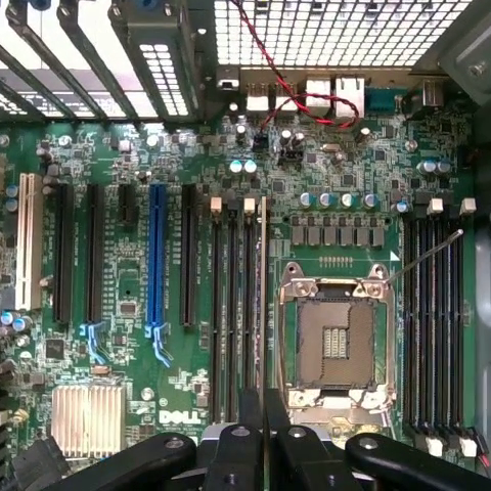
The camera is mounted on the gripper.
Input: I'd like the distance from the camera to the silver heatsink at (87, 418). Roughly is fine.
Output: Somewhere near 10 in.
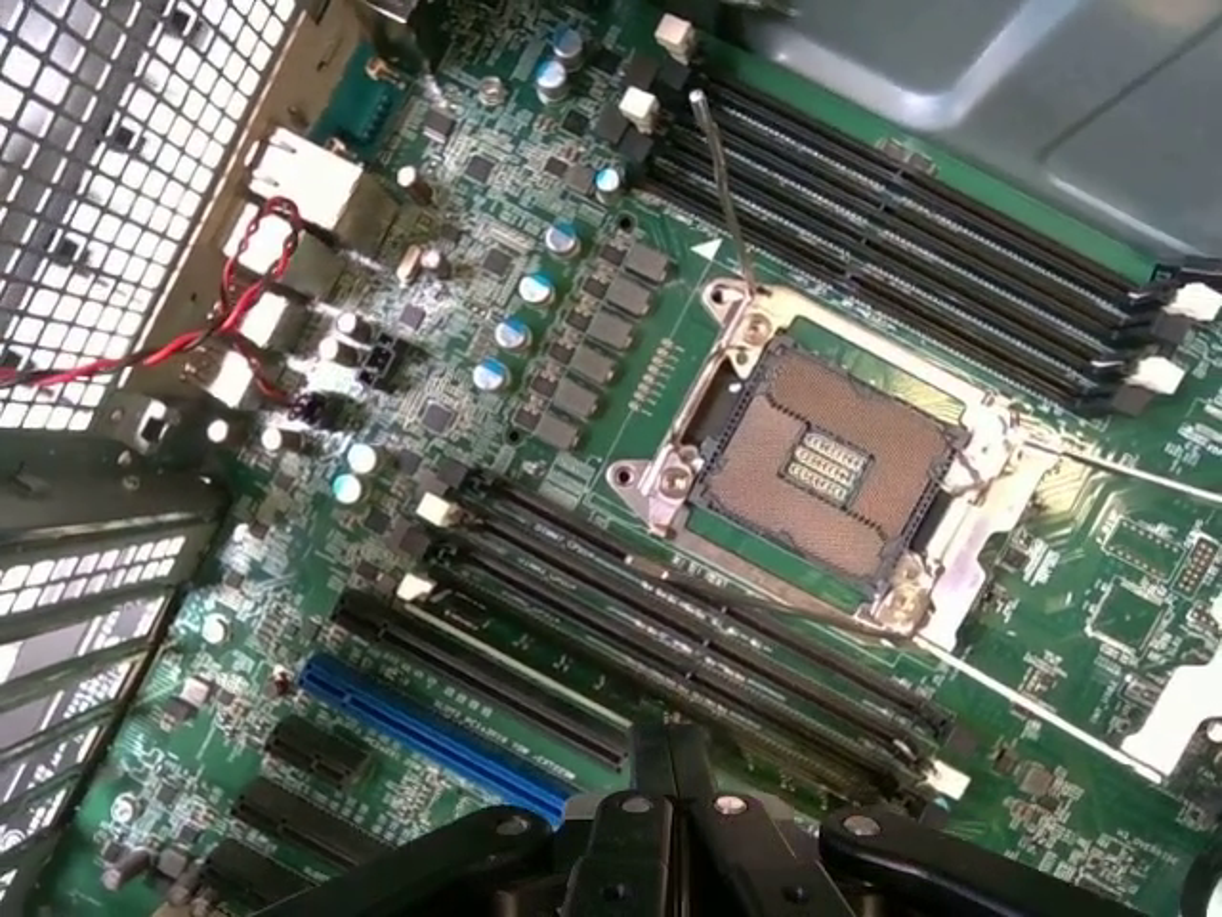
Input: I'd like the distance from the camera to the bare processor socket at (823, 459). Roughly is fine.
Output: Somewhere near 8 in.
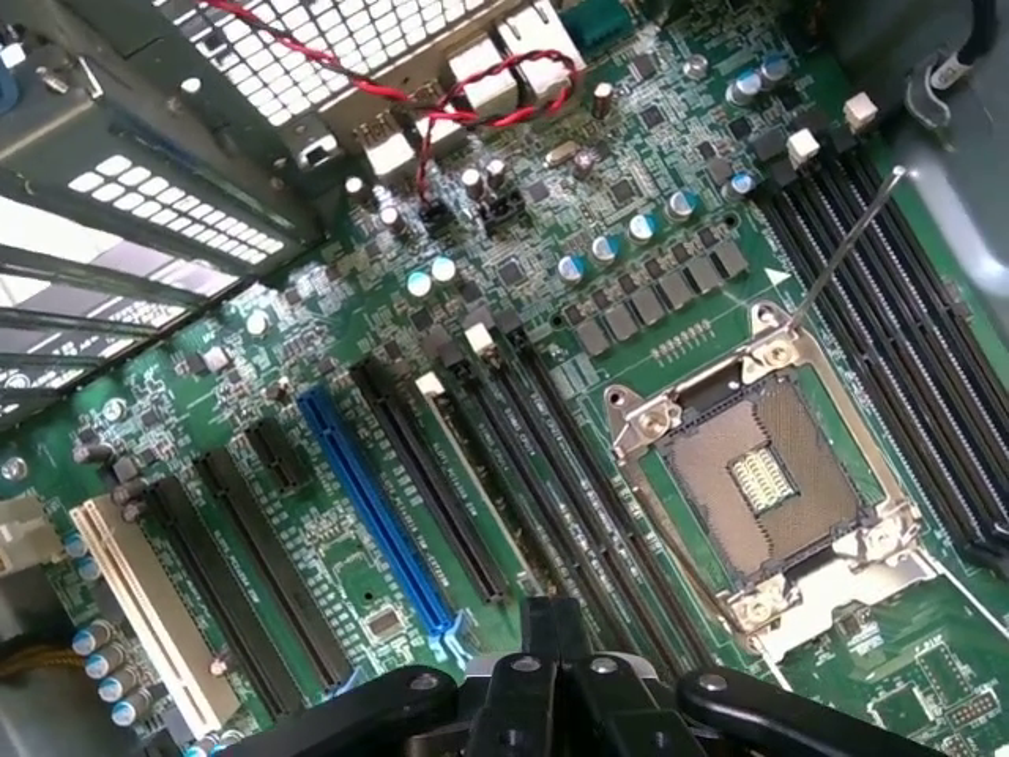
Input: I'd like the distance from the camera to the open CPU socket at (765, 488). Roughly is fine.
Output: Somewhere near 8 in.
